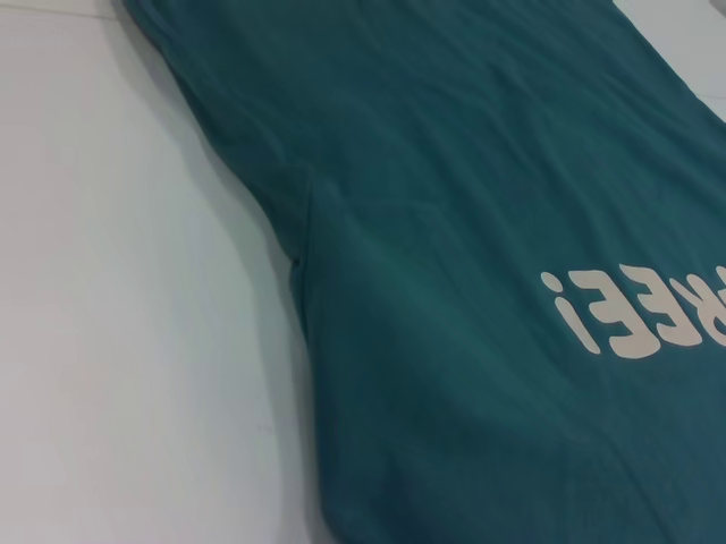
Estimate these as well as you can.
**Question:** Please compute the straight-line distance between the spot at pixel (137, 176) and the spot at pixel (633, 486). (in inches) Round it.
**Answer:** 9

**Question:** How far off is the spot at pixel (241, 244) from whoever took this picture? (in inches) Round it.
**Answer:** 11

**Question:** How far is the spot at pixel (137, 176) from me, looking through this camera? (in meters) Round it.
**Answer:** 0.28

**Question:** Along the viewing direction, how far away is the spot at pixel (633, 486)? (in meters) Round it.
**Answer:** 0.27

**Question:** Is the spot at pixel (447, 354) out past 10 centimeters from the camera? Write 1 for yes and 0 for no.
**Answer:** 1

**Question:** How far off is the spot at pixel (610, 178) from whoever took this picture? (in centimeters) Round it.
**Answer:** 45

